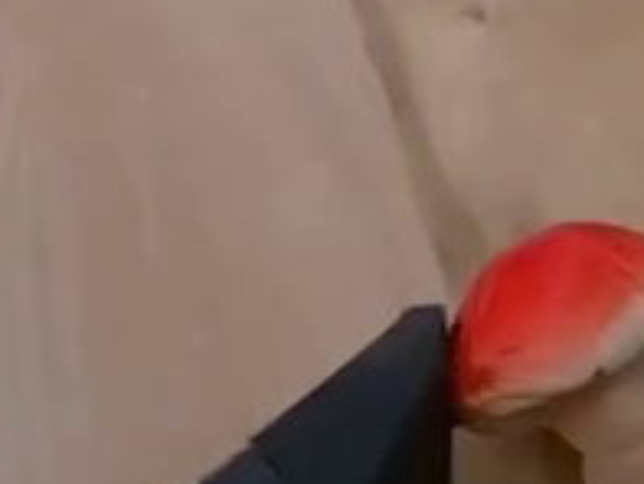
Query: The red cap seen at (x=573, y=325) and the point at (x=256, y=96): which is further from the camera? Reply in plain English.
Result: When the red cap seen at (x=573, y=325) and the point at (x=256, y=96) are compared by camera distance, the farther is the point at (x=256, y=96).
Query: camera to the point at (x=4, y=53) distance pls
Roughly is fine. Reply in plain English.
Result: The distance from the camera to the point at (x=4, y=53) is 16 cm.
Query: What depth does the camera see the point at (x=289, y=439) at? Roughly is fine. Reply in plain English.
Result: The point at (x=289, y=439) sits 8 cm from the camera.
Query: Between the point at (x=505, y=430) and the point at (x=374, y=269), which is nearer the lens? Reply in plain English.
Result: Comparing the point at (x=374, y=269) with the point at (x=505, y=430), the nearer to the camera is the point at (x=505, y=430).
